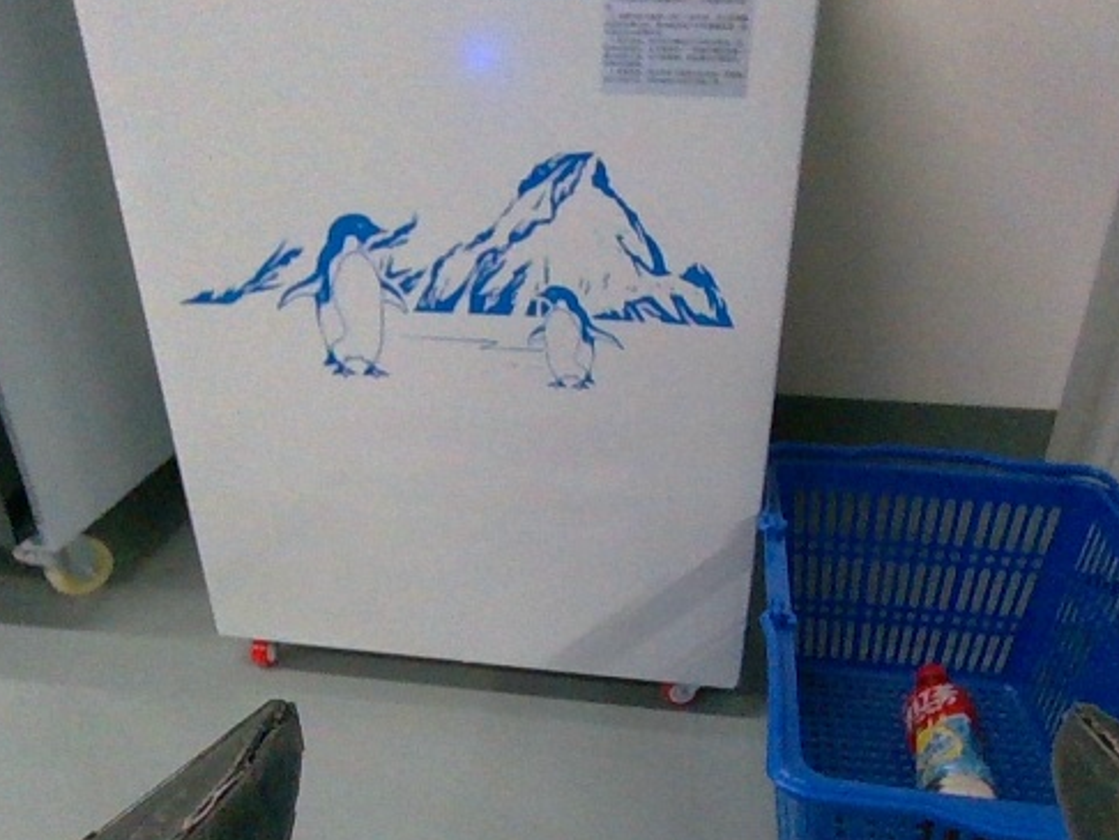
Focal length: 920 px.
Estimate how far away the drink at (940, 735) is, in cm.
76.4
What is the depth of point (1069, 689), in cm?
84.6
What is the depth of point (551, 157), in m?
0.647
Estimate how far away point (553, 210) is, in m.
0.666
